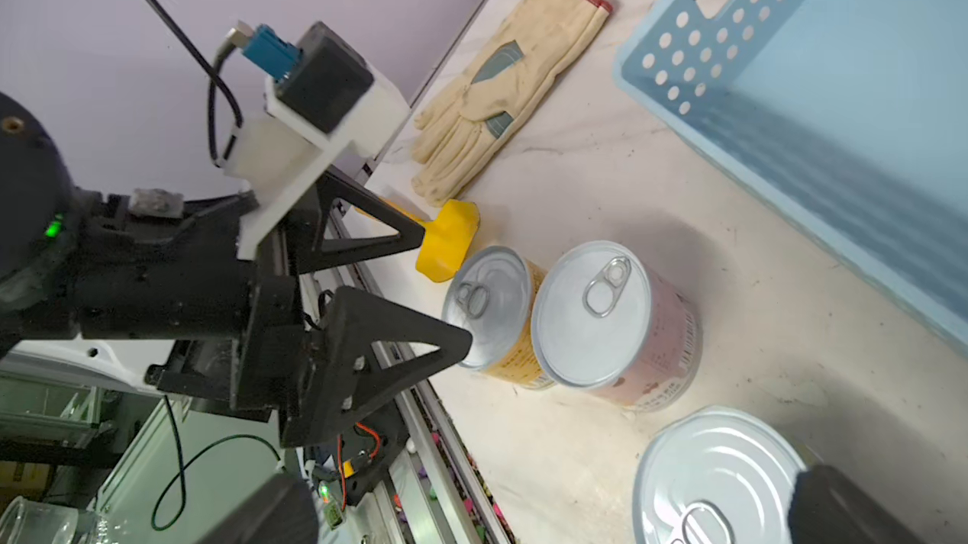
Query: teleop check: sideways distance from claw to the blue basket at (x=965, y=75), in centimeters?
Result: I'd say 21.1 cm to the right.
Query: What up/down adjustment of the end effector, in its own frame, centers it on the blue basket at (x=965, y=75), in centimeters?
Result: You'd move 2.6 cm up.
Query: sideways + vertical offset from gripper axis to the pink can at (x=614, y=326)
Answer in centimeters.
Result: It's 3.2 cm to the right and 8.1 cm down.
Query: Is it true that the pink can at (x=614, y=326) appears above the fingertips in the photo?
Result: Yes.
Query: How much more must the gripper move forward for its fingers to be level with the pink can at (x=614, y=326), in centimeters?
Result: 14.6 cm more.
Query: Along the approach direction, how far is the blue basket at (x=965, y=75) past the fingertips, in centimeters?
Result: Estimated 20.0 cm.
